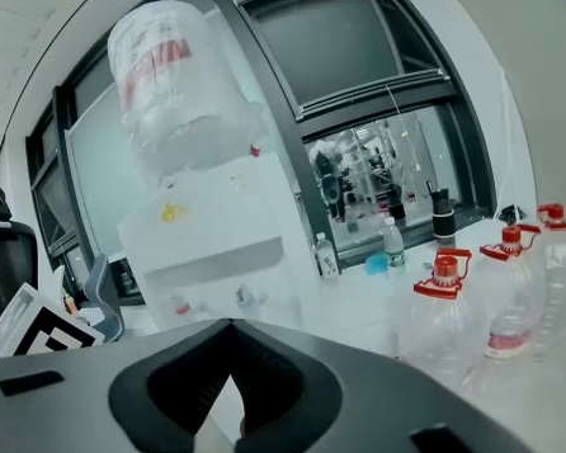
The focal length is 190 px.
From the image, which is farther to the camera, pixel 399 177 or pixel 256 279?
pixel 399 177

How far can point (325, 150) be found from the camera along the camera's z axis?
948 mm

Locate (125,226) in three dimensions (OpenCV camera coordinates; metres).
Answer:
(-0.260, -0.001, 0.249)

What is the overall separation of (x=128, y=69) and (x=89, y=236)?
1550mm

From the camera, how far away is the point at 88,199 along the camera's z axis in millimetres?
1005

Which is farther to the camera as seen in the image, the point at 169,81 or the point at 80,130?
the point at 80,130

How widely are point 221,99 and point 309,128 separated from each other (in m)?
0.597

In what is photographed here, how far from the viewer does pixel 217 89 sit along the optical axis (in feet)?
0.922

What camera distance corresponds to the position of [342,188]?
41.71 inches

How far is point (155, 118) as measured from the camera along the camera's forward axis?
0.256 meters

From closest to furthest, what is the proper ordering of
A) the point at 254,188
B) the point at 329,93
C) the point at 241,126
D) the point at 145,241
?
the point at 254,188, the point at 145,241, the point at 241,126, the point at 329,93

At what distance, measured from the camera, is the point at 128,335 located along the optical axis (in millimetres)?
708

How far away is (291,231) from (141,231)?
0.752 ft

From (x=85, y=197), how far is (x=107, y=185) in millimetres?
318

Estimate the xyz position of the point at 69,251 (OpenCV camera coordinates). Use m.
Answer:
(-2.172, 0.264, 1.195)

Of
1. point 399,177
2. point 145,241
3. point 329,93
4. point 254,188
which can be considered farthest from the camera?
point 399,177

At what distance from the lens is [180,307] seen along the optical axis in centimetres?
24.7

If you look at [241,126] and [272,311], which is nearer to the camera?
[272,311]

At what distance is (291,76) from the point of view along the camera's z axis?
2.887ft

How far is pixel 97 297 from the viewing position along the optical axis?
0.562m

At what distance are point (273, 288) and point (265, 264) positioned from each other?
0.040 metres

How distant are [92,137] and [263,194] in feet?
5.523

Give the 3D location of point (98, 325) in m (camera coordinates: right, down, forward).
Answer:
(-1.075, 0.615, 0.726)
